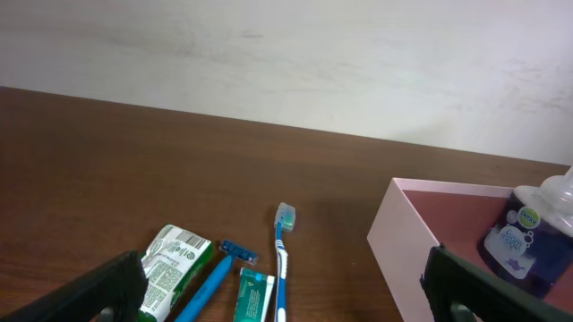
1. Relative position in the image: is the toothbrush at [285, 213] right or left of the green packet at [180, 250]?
Right.
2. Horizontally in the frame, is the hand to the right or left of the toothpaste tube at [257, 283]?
Right.
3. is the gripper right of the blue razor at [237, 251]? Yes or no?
Yes.
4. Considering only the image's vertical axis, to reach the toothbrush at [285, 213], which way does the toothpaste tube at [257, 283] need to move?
Up.
